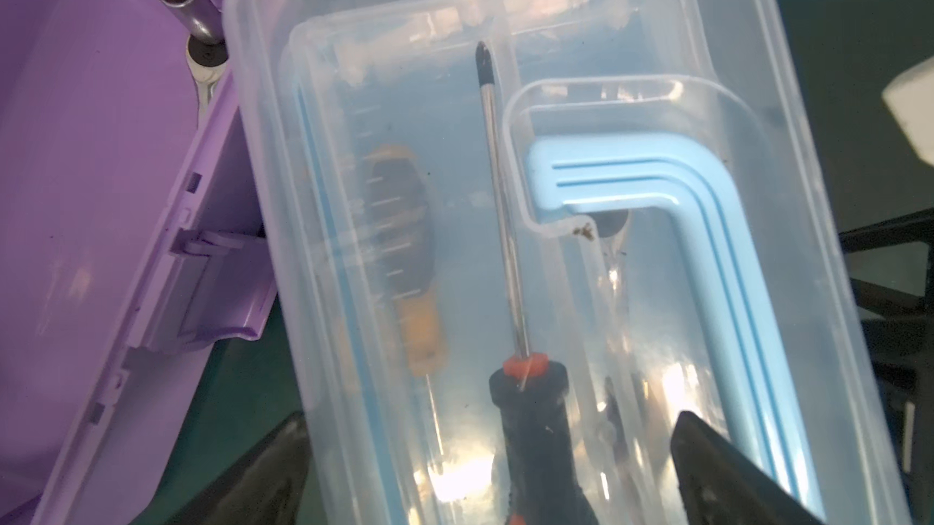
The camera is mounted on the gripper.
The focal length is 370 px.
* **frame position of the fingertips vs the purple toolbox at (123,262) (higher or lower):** lower
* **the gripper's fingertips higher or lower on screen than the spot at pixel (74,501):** higher
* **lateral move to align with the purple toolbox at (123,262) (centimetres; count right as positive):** -20
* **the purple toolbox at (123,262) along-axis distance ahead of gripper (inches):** 4
